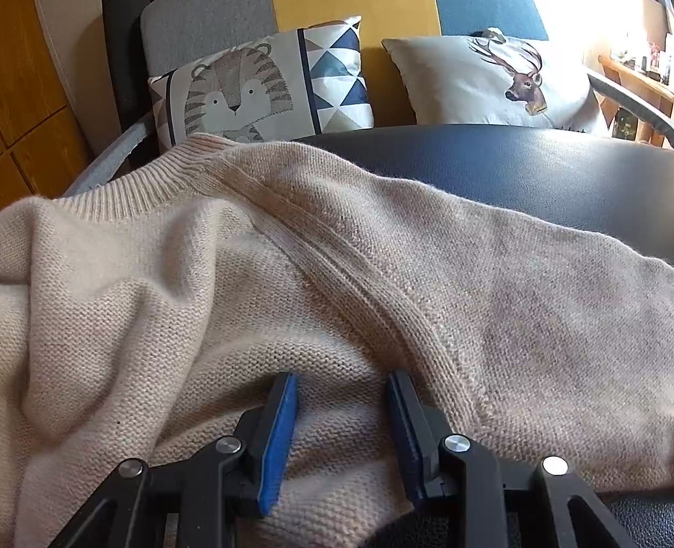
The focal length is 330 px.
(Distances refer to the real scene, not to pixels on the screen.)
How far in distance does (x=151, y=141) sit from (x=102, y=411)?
2.799 feet

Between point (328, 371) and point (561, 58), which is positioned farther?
point (561, 58)

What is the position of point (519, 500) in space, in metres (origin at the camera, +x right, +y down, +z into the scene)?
(0.046, 0.056, 0.060)

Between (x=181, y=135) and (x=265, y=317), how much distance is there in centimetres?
68.4

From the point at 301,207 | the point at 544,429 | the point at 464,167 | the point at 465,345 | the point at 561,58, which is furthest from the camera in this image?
the point at 561,58

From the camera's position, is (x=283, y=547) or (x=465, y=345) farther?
(x=465, y=345)

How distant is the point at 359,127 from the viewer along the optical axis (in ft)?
2.129

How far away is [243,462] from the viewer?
0.237 feet

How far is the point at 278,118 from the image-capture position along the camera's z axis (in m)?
0.628

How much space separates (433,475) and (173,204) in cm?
20.5

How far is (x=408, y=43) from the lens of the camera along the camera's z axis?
0.582 m

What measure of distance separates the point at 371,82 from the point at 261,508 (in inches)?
30.67

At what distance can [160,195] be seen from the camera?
0.201m

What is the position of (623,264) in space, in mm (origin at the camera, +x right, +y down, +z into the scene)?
(166, -9, 141)

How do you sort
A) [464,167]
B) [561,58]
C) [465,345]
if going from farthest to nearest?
[561,58], [464,167], [465,345]

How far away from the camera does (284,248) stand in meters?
0.163

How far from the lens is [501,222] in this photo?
0.574 ft

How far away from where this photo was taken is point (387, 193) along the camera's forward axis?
0.624 ft

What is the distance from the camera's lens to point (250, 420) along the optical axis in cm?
9.0

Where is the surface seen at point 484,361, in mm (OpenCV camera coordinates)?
(58, 34, 120)

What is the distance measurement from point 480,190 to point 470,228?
60 mm

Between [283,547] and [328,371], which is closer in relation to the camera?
[283,547]

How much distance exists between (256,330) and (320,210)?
0.238 feet
